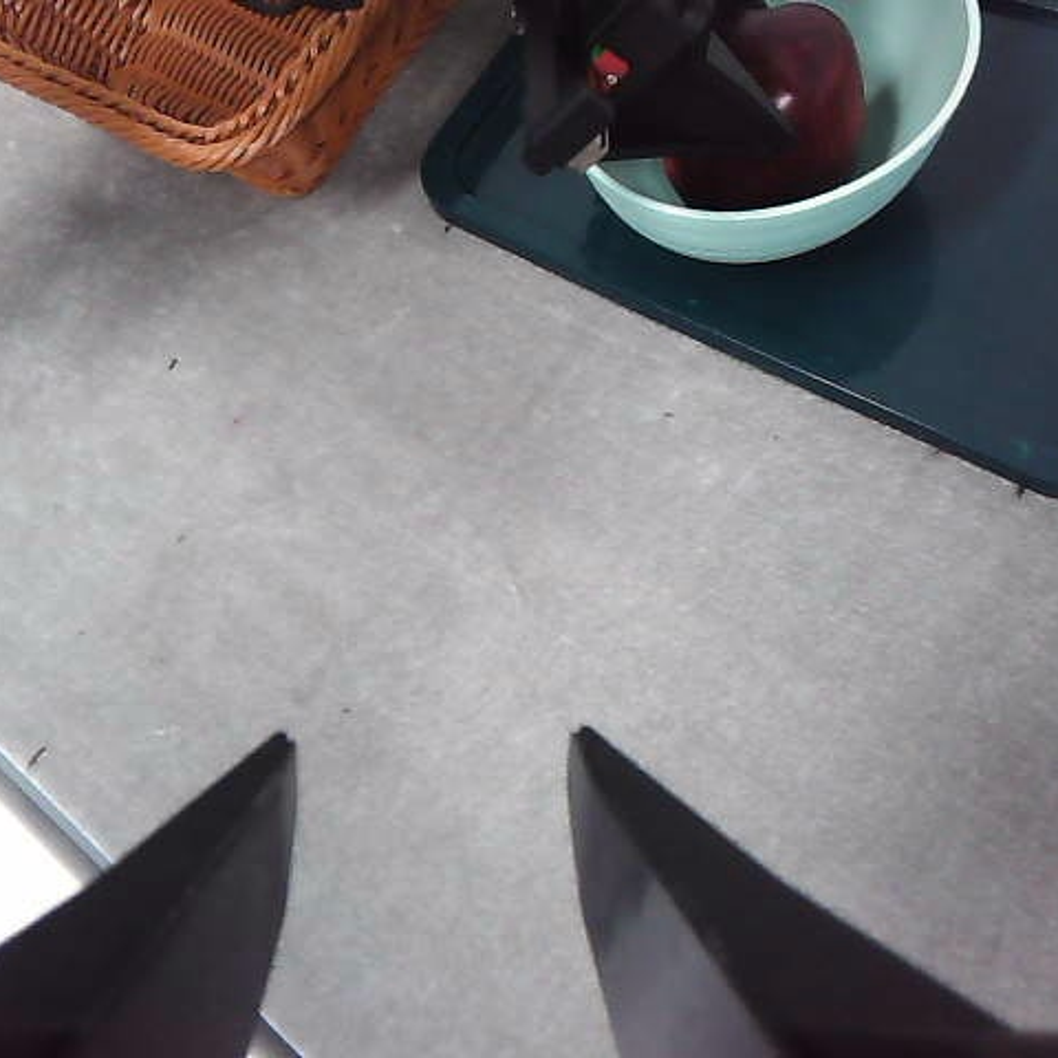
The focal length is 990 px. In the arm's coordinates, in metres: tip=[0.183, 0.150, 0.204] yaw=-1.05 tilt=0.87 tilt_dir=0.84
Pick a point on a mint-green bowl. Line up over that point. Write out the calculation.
Mint-green bowl: pixel (918, 45)
Going straight down, the gripper lands at: (648, 897)
Error right in the picture ≈ 0.106 m
Error up in the picture ≈ 0.232 m
Picture right, in the arm's axes = (cos(yaw), sin(yaw)) = (cos(-1.05), sin(-1.05)) = (0.498, -0.867)
Picture up, in the arm's axes = (-sin(yaw), cos(yaw)) = (0.867, 0.498)
Move = error right · picture right + error up · picture up = 0.106 · (0.498, -0.867) + 0.232 · (0.867, 0.498) = (0.254, 0.024) m
Goal = tip + move = (0.183, 0.150) + (0.254, 0.024) = (0.437, 0.174) m
Length of the move = √(0.254² + 0.024²) = 0.255 m
Lined up before moving (within 0.02 m)? 0.255 ≥ 0.02, so no
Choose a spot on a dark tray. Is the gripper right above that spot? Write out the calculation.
Dark tray: pixel (951, 320)
Going straight down, the gripper lands at: (648, 897)
Error right in the picture ≈ 0.106 m
Error up in the picture ≈ 0.163 m
Picture right, in the arm's axes = (cos(yaw), sin(yaw)) = (cos(-1.05), sin(-1.05)) = (0.498, -0.867)
Picture up, in the arm's axes = (-sin(yaw), cos(yaw)) = (0.867, 0.498)
Move = error right · picture right + error up · picture up = 0.106 · (0.498, -0.867) + 0.163 · (0.867, 0.498) = (0.194, -0.011) m
Goal = tip + move = (0.183, 0.150) + (0.194, -0.011) = (0.377, 0.139) m
Length of the move = √(0.194² + (-0.011)²) = 0.194 m
Lined up (within 0.02 m)? 0.194 ≥ 0.02, so no
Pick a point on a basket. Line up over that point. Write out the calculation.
Basket: pixel (217, 87)
Going straight down, the gripper lands at: (648, 897)
Error right in the picture ≈ -0.154 m
Error up in the picture ≈ 0.333 m
Picture right, in the arm's axes = (cos(yaw), sin(yaw)) = (cos(-1.05), sin(-1.05)) = (0.498, -0.867)
Picture up, in the arm's axes = (-sin(yaw), cos(yaw)) = (0.867, 0.498)
Move = error right · picture right + error up · picture up = -0.154 · (0.498, -0.867) + 0.333 · (0.867, 0.498) = (0.212, 0.299) m
Goal = tip + move = (0.183, 0.150) + (0.212, 0.299) = (0.395, 0.449) m
Length of the move = √(0.212² + 0.299²) = 0.367 m
Lined up before moving (within 0.02 m)? 0.367 ≥ 0.02, so no
